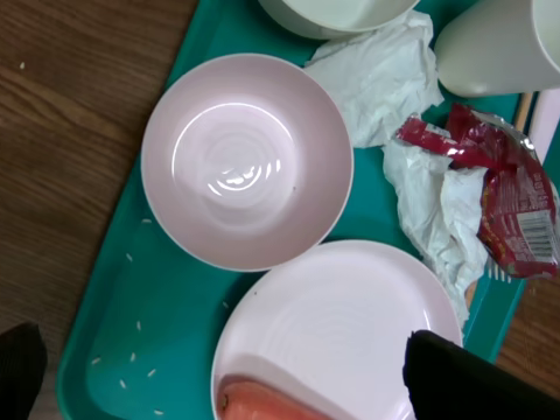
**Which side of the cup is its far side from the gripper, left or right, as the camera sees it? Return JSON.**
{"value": "right"}

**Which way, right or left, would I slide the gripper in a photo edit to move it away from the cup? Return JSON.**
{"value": "left"}

